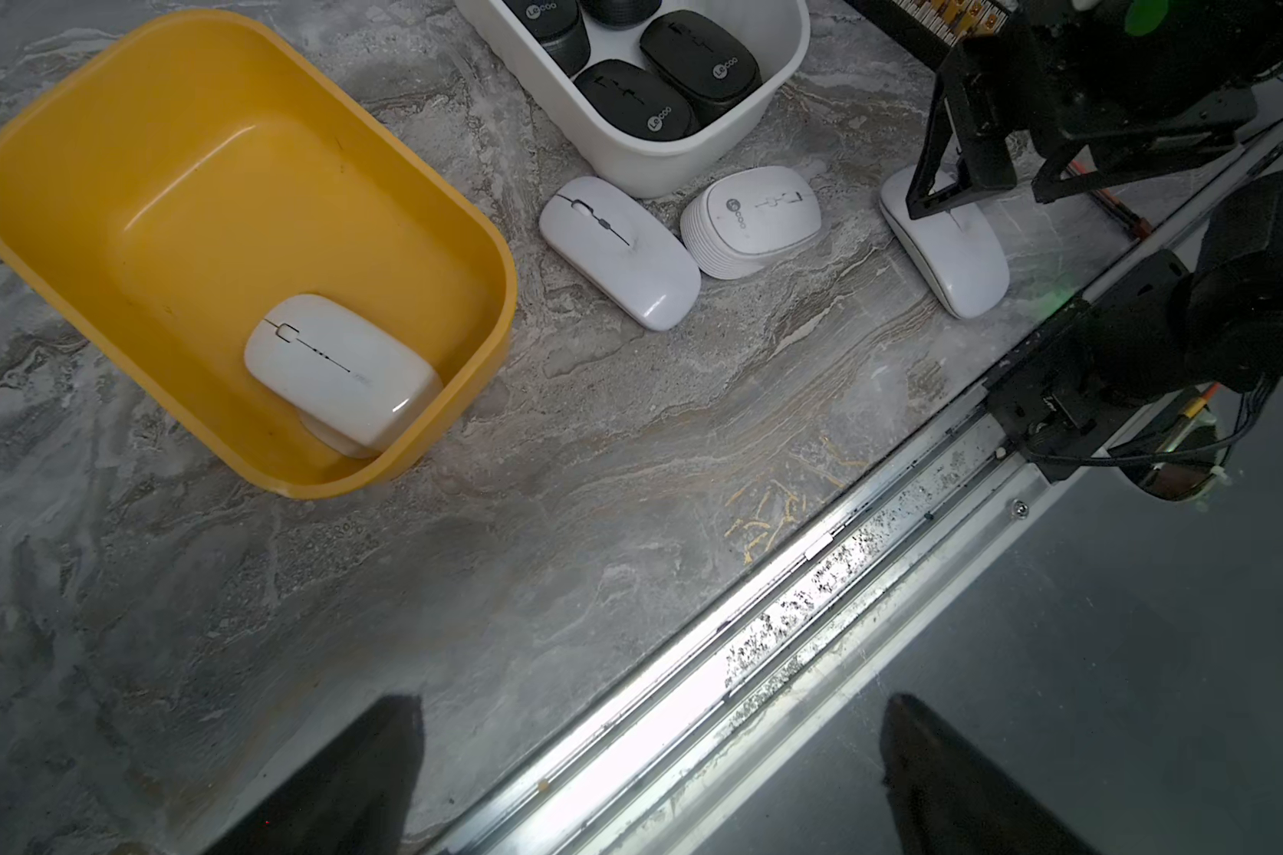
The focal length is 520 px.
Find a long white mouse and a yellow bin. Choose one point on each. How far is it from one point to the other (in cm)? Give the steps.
Long white mouse: at (357, 381), depth ≈ 27.7 cm
Yellow bin: at (194, 186), depth ≈ 31.7 cm
Difference across the image ≈ 17.0 cm
Depth difference = 31.7 - 27.7 = 4.0 cm
Straight-line distance = sqrt(difference across the image^2 + depth difference^2) = sqrt(17.0^2 + 4.0^2) = 17.5 cm
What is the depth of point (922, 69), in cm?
40.5
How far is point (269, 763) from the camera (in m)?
0.268
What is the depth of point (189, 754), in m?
0.264
